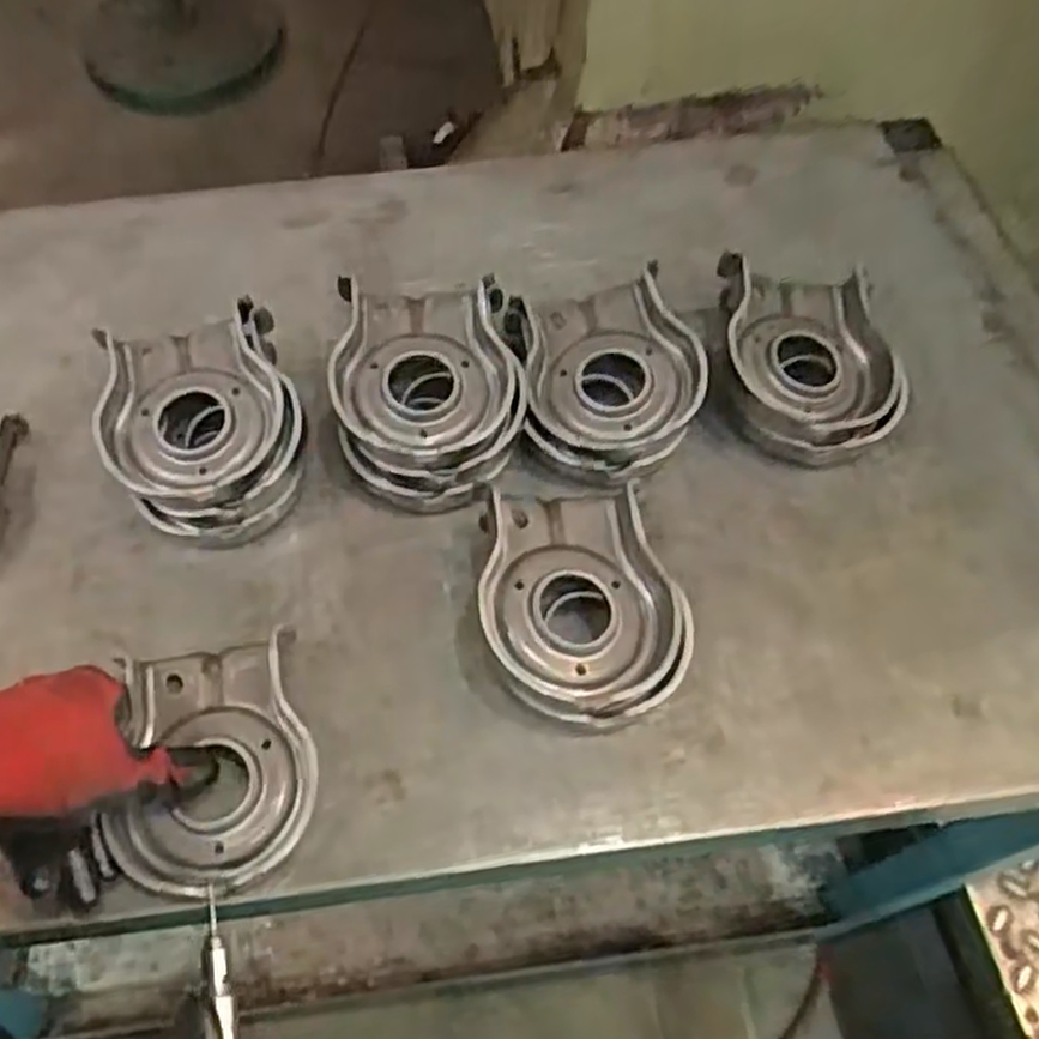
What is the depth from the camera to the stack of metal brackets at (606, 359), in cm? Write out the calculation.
Edges: (591, 294), (638, 477)
Physical size across the view ≈ 11.5 cm
Size in pixels = √((638 - 591)² + (477 - 294)²) = 189 px
Focal length ≈ 940 px
Depth = focal length · physical size / size in pixels = 940 · 11.5 / 189 = 57.2 cm
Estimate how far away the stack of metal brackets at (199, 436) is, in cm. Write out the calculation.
Edges: (243, 297), (243, 543)
Physical size across the view ≈ 14.5 cm
Size in pixels = 543 - 297 = 246 px
Depth = focal length · physical size / size in pixels = 940 · 14.5 / 246 = 55.4 cm
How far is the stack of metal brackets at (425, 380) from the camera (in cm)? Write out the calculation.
Edges: (425, 293), (425, 512)
Physical size across the view ≈ 13.1 cm
Size in pixels = 512 - 293 = 219 px
Depth = focal length · physical size / size in pixels = 940 · 13.1 / 219 = 56.2 cm
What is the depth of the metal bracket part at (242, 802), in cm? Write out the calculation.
Edges: (203, 652), (203, 897)
Physical size across the view ≈ 12.1 cm
Size in pixels = 897 - 652 = 245 px
Depth = focal length · physical size / size in pixels = 940 · 12.1 / 245 = 46.4 cm
